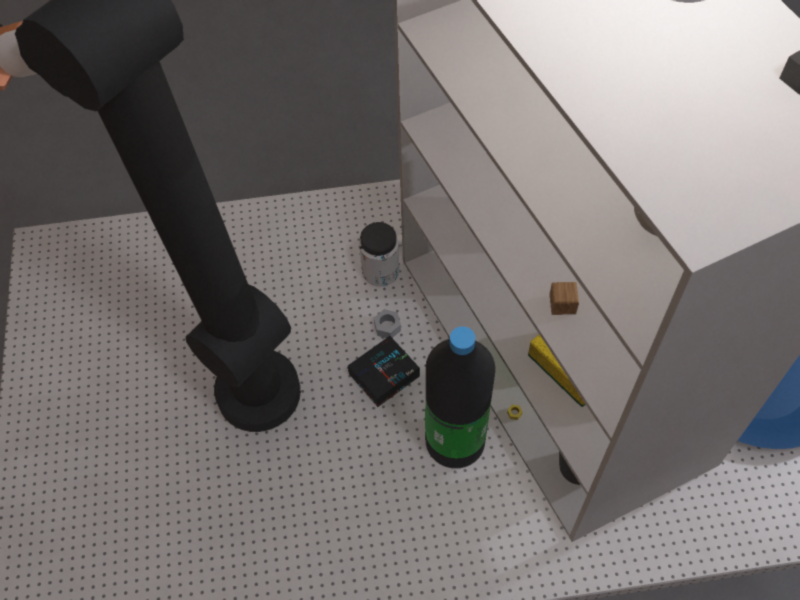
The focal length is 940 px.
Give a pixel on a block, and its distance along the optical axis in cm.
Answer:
(564, 298), 107.0 cm

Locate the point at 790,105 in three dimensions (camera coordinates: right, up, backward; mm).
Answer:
(332, 165, -803)

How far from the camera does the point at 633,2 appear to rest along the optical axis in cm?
87.3

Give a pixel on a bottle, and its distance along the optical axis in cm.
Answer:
[458, 399], 116.4 cm

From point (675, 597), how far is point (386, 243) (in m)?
1.137

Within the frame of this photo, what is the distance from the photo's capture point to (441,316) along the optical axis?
148.5cm

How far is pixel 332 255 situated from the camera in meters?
1.560

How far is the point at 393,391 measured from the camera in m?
1.411

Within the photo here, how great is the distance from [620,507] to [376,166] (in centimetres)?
161.1

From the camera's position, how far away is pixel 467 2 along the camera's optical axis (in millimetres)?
1122

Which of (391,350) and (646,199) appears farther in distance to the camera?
(391,350)

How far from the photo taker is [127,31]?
82.4 centimetres

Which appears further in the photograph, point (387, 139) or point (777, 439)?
point (387, 139)

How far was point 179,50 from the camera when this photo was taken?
2952 millimetres

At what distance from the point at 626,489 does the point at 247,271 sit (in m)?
0.701

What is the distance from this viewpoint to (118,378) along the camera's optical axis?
1450 mm

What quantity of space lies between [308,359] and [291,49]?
1.733 m

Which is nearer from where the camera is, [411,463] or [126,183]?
[411,463]

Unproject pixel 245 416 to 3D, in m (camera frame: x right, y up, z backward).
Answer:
(-0.225, -0.169, -1.374)
